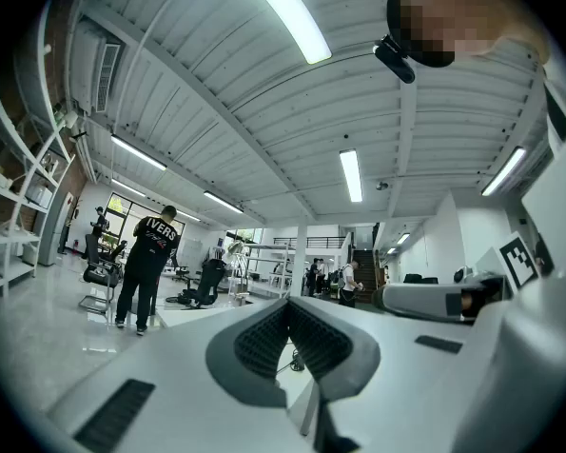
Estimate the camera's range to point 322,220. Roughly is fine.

422 cm

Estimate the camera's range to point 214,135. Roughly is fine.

201 cm

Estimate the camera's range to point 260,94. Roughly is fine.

135 cm

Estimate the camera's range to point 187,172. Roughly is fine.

290 cm

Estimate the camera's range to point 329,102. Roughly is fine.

132 cm

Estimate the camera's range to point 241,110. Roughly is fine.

157 cm

